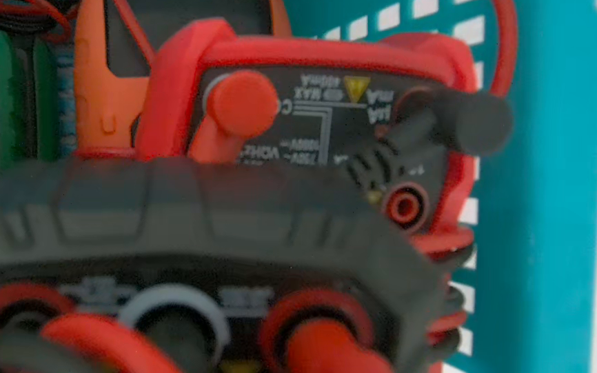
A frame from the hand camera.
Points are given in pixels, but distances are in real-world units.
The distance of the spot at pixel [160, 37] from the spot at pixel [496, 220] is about 10.5 cm.
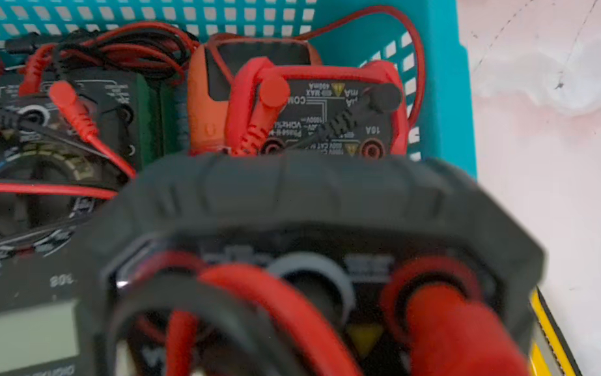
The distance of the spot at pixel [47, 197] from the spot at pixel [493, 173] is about 26.3 cm.
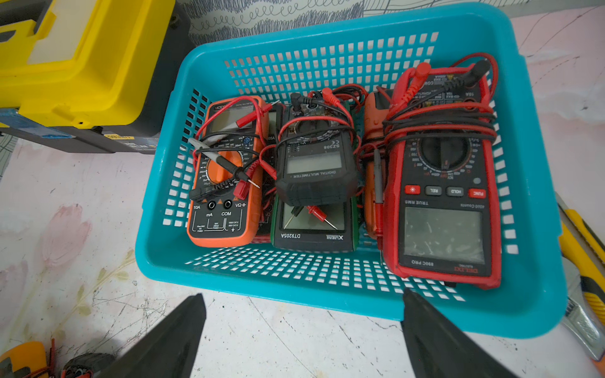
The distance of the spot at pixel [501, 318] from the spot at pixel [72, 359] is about 49.5 cm.
